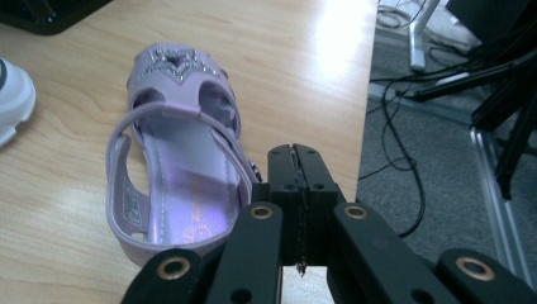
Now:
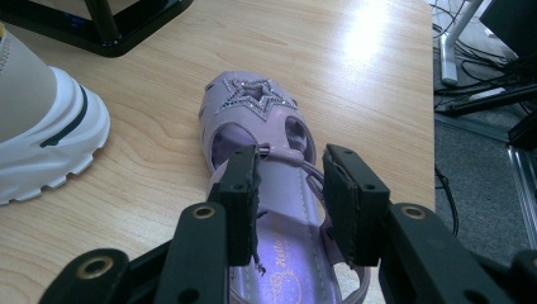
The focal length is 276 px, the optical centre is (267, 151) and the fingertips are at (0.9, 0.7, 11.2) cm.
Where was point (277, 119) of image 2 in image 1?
[193, 84]
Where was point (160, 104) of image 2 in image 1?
[95, 80]
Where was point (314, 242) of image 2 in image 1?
[231, 199]
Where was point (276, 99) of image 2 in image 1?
[197, 66]
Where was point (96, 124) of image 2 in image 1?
[18, 97]
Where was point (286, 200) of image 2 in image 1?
[207, 163]
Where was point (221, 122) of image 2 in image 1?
[139, 87]
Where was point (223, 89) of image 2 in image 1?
[147, 58]
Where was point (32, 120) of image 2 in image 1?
out of view
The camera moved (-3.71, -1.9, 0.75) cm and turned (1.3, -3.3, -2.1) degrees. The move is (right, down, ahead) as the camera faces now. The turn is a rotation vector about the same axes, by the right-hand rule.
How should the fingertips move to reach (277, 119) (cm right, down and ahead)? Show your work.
Same point in image 1: (193, 84)
Lens distortion: small
Corrected for the turn = (193, 84) rotated by (-1.3, 3.3, 2.1) degrees = (212, 89)
Parallax in x = 212 − 277 = -65 px
Pixels from centre = 212 − 267 = -55 px
Depth = (focal length × move right − pixels from centre × move ahead) / parallax = (276 × (-3.71) − (-55) × 0.75) / (-65) = (-1023.96 − (-41.25)) / (-65) = -982.71 / (-65) = 15.1 cm
Right of the camera = (x − centre x) × depth / focal length = (277 − 267) × 15.1 / 276 = 0.5 cm
Down from the camera = (y − centre y) × depth / focal length = (119 − 151) × 15.1 / 276 = -1.8 cm
From the fingertips = (right, down, depth) − fingertips = (0.5, -1.8, 15.1) − (0.9, 0.7, 11.2) = (-0.4, -2.5, 3.9) cm
Is that point where the fingertips would close? no
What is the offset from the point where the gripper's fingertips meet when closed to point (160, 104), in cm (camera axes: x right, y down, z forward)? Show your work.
Same point in image 1: (95, 80)
Lens distortion: small
Corrected for the turn = (95, 80) rotated by (-1.3, 3.3, 2.1) degrees = (120, 83)
Parallax in x = 120 − 160 = -40 px
Pixels from centre = 120 − 267 = -147 px
Depth = (focal length × move right − pixels from centre × move ahead) / parallax = (276 × (-3.71) − (-147) × 0.75) / (-40) = (-1023.96 − (-110.25)) / (-40) = -913.71 / (-40) = 22.8 cm
Right of the camera = (x − centre x) × depth / focal length = (160 − 267) × 22.8 / 276 = -8.8 cm
Down from the camera = (y − centre y) × depth / focal length = (104 − 151) × 22.8 / 276 = -3.9 cm
From the fingertips = (right, down, depth) − fingertips = (-8.8, -3.9, 22.8) − (0.9, 0.7, 11.2) = (-9.7, -4.6, 11.6) cm
Is that point where the fingertips would close? no
